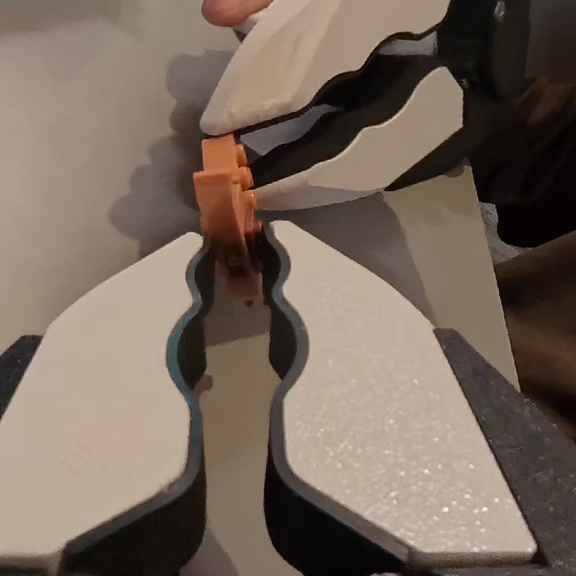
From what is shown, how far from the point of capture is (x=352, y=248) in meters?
0.278

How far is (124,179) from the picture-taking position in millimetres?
213

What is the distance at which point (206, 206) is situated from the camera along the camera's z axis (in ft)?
0.424

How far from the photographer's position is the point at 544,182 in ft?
1.424

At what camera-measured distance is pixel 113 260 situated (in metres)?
0.191
